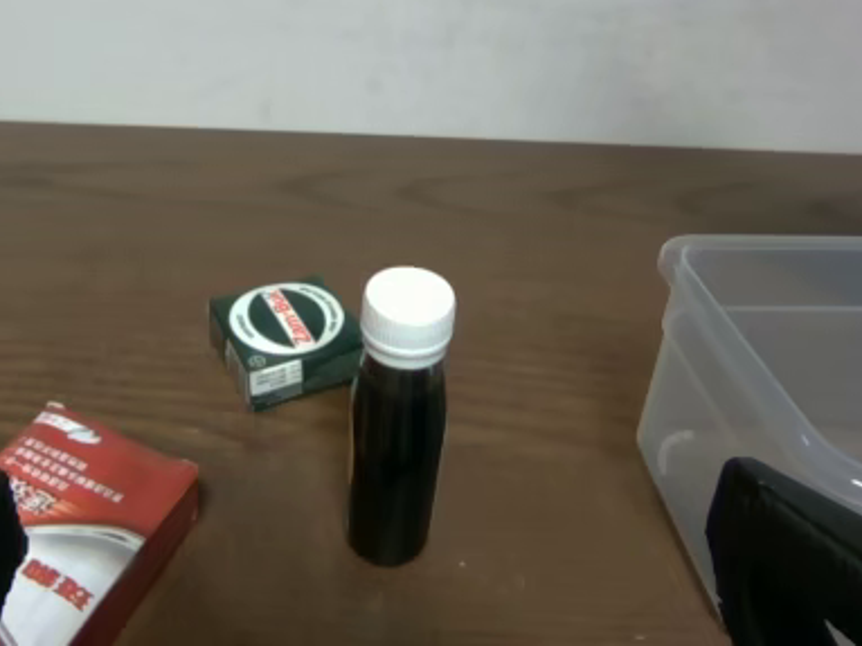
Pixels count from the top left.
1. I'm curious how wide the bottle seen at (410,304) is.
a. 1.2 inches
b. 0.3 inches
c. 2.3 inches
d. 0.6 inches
a. 1.2 inches
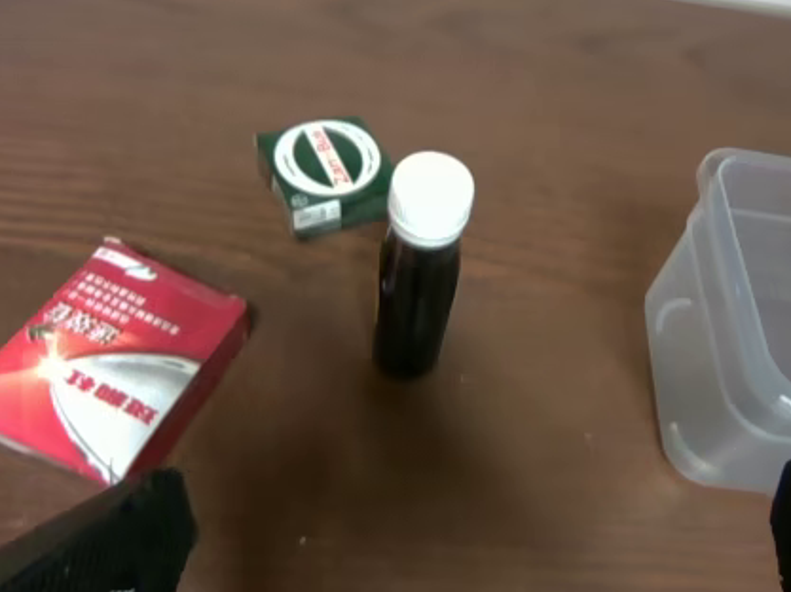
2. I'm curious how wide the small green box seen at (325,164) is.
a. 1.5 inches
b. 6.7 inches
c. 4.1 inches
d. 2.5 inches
d. 2.5 inches
